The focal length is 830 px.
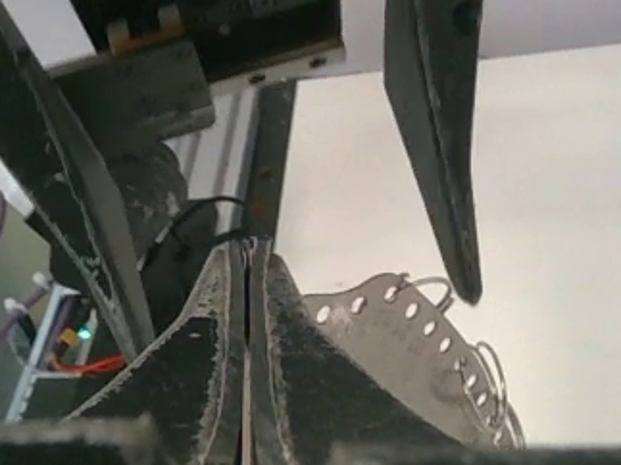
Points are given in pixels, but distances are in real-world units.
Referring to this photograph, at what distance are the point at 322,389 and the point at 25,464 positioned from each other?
2.21 inches

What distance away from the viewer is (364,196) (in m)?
0.62

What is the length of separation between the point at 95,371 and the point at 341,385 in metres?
0.48

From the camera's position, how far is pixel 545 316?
51.7 centimetres

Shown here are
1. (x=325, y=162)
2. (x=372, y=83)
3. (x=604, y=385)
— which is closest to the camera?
(x=604, y=385)

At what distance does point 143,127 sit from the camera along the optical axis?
0.25 meters

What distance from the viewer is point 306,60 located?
0.837 feet

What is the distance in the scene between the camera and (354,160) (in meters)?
0.65

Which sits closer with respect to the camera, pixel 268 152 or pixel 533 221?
pixel 533 221

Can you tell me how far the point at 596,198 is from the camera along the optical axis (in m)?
0.57

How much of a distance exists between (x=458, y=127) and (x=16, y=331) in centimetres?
45.5

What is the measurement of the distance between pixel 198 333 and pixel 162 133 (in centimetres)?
16.1

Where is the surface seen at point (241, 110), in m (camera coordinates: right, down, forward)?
(-0.061, -0.106, 0.711)

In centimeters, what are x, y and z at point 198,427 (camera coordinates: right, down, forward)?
(-1.0, 1.7, 7.5)

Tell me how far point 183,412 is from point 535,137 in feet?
1.90

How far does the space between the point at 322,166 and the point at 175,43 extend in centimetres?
42.8

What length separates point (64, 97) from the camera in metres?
0.23

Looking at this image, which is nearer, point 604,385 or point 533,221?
point 604,385

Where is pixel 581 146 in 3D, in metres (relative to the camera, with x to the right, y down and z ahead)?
(0.193, -0.062, 0.606)

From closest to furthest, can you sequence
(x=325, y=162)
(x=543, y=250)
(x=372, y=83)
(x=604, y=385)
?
(x=604, y=385) < (x=543, y=250) < (x=325, y=162) < (x=372, y=83)

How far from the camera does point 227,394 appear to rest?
8.5 cm

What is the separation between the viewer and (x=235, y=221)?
0.62 m

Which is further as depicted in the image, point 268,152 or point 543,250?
point 268,152
